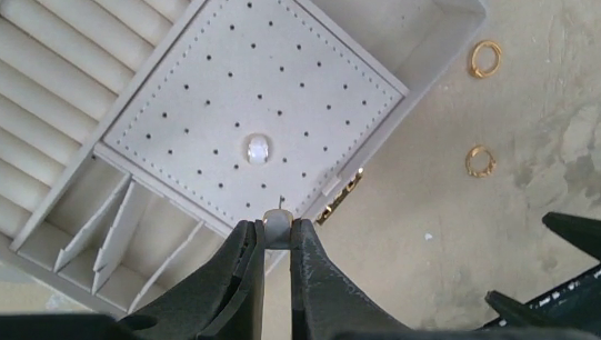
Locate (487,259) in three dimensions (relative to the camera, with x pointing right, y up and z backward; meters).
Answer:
(0.140, -0.067, -0.358)

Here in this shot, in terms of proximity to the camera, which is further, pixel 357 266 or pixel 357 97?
pixel 357 266

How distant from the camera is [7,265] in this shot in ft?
0.69

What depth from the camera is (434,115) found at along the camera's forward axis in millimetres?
313

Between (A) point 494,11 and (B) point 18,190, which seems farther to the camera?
(A) point 494,11

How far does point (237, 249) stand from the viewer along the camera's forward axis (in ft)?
0.37

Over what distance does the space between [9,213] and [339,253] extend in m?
0.20

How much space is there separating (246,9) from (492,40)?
0.18m

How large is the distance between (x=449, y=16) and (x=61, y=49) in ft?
0.61

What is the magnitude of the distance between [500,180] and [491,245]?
0.05 metres

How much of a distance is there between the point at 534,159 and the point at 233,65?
0.24 metres

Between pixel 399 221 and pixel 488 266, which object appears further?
pixel 488 266

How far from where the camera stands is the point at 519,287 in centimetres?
37.2

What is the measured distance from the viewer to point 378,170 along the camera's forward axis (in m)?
0.32

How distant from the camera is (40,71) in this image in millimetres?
202

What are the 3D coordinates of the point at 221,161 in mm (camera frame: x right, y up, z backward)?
(-37, 4, -222)

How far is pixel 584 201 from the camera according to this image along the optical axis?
35.6 centimetres

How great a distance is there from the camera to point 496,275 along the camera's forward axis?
36.5 centimetres

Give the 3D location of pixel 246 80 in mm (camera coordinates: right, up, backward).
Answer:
(-24, 40, -212)

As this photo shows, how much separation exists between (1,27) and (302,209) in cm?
15.3

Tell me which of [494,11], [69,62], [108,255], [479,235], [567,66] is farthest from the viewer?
[479,235]

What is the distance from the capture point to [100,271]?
0.747 ft

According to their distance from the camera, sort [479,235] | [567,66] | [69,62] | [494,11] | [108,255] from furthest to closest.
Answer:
[479,235] > [567,66] > [494,11] > [108,255] > [69,62]
